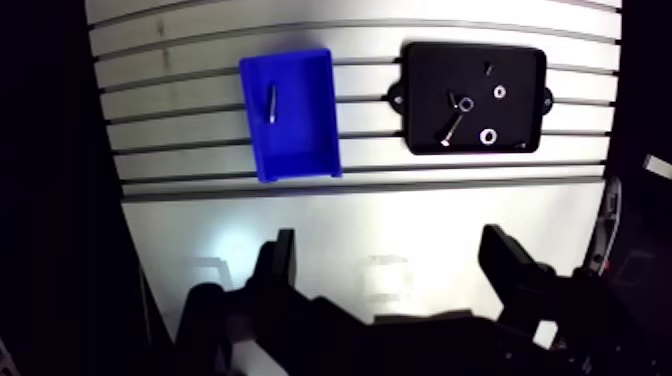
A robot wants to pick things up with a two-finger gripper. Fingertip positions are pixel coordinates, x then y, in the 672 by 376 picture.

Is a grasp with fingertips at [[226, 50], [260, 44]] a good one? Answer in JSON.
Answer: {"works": false, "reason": "slips"}

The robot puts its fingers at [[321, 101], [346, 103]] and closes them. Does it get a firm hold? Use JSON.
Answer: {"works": true}

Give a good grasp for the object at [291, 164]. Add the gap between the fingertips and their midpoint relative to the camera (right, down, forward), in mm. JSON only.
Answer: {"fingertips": [[240, 117], [273, 111]], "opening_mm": 43, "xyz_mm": [-79, -94, 459]}

